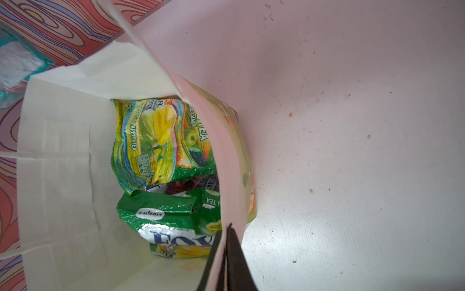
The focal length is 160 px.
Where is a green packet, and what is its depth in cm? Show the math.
Position in the image: (162, 148)
Edge pixels: (147, 99), (167, 182)
Span in pixels = sqrt((167 - 147)^2 + (182 - 99)^2) = 85 px
Real span: about 10.0 cm
Depth = focal length * real span / span in pixels = 160 * 10.0 / 85 = 18.8 cm
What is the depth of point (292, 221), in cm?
30.4
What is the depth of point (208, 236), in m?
0.152
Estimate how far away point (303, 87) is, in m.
0.316
